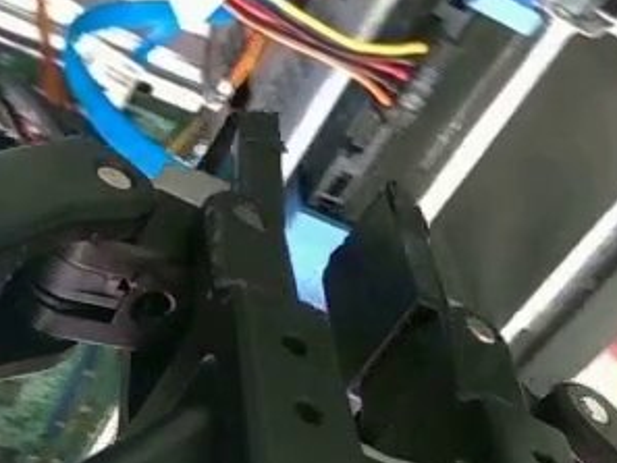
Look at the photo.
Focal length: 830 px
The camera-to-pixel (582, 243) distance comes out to 0.221 metres.
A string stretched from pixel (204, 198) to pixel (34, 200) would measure 0.030 metres.
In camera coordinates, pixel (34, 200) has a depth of 0.095 metres.
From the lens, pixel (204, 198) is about 0.119 metres away.
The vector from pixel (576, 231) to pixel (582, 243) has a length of 0.008 metres.
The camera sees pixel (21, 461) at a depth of 0.455 metres.
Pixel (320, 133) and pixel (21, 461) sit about 0.331 metres from each other.
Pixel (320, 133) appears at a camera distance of 0.215 metres.
